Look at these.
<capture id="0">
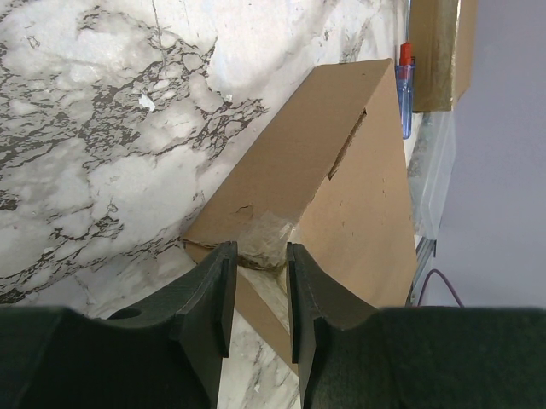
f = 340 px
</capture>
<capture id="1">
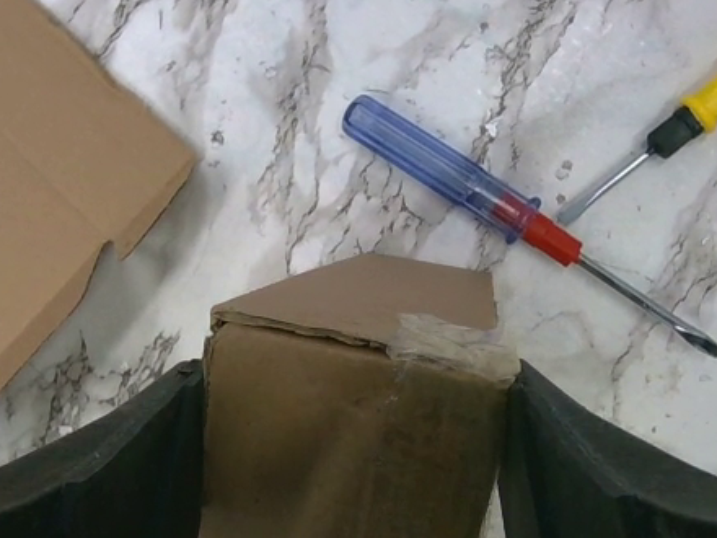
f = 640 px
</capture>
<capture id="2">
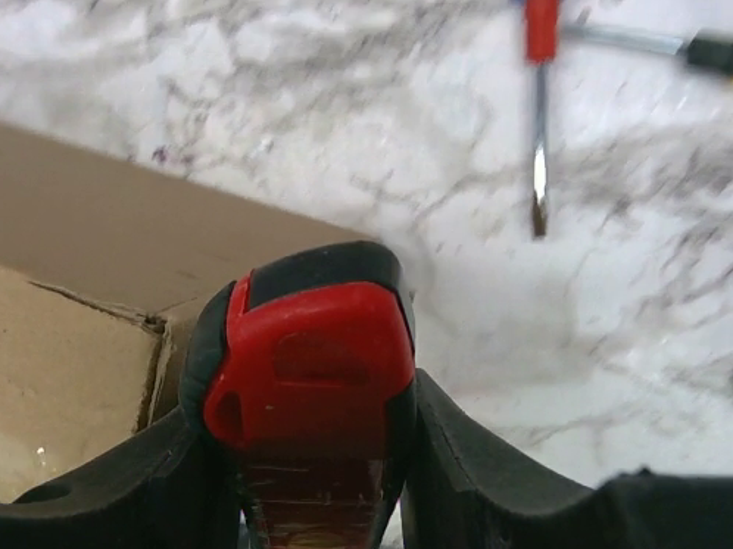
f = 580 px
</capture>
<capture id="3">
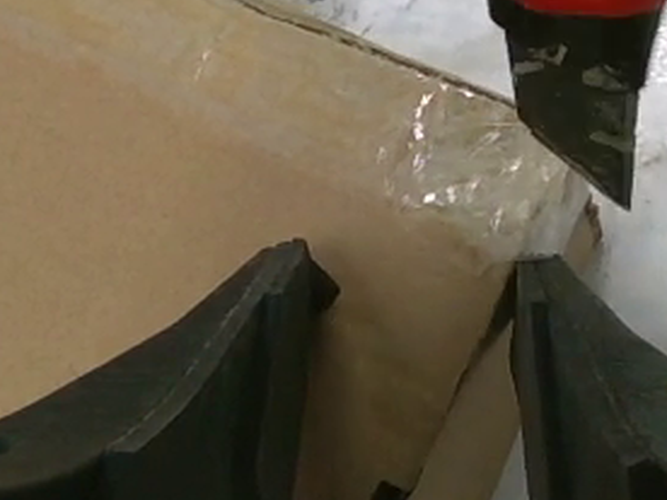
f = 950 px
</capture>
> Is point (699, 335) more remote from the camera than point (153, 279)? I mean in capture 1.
No.
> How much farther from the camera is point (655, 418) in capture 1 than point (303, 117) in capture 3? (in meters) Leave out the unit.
0.129
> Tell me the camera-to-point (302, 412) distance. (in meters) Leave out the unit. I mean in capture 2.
0.088
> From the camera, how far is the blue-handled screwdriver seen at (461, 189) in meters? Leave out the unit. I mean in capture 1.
0.280
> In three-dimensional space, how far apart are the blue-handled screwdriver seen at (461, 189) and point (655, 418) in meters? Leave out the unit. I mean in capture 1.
0.138
